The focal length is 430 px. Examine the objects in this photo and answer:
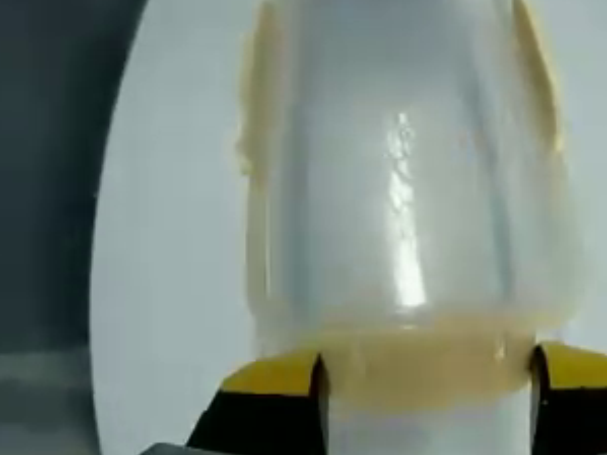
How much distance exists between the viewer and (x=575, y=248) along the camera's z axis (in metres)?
0.187

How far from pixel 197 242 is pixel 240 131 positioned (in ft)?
0.226

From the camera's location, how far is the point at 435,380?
120mm

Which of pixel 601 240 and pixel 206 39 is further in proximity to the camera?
pixel 206 39

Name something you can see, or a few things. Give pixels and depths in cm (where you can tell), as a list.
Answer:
- container (398, 135)
- end latch (423, 368): 12.2 cm

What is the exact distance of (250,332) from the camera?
8.55 inches

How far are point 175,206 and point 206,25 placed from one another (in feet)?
0.436

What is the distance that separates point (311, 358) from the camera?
4.35 inches

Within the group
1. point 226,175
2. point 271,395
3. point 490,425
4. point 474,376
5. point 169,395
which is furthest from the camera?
point 226,175

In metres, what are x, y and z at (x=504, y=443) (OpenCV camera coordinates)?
(0.088, 0.112, 0.177)

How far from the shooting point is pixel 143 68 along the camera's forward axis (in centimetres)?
27.9

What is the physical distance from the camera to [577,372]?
0.083m

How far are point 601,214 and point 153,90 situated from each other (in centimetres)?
28.9

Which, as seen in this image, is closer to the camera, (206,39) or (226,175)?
(226,175)

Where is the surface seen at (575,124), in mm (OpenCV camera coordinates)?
(157, -57, 209)

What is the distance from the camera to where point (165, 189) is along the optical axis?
247 millimetres

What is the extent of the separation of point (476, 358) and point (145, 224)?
7.68 inches

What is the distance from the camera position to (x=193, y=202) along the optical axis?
24.2cm
